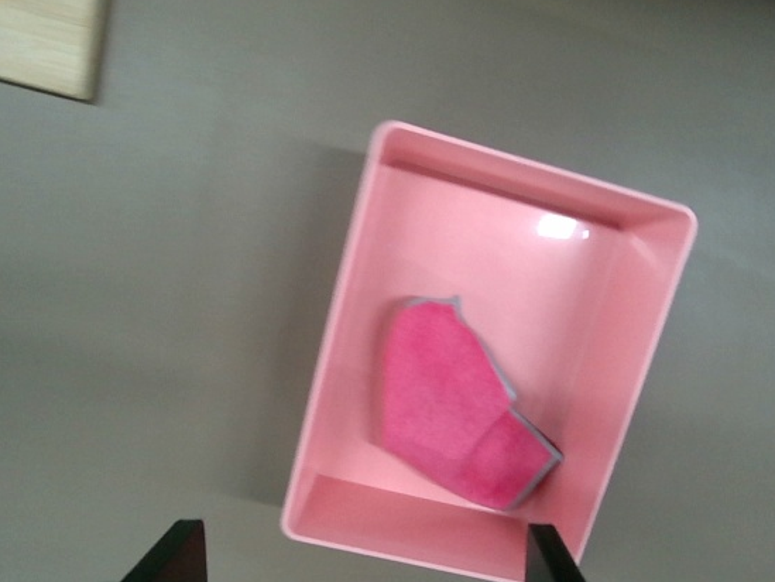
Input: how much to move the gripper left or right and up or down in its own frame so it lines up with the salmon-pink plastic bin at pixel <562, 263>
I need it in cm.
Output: 15.6 to the right, then 8.7 up
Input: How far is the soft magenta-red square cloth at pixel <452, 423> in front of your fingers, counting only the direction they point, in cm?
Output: 33.9
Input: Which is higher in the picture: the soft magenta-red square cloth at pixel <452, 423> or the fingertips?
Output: the soft magenta-red square cloth at pixel <452, 423>
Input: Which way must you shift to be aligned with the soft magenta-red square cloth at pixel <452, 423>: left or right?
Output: right
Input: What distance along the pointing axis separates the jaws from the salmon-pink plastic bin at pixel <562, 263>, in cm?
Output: 34.6
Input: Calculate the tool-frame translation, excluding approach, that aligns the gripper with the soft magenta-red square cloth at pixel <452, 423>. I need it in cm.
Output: 5.6 to the right, then 6.0 down
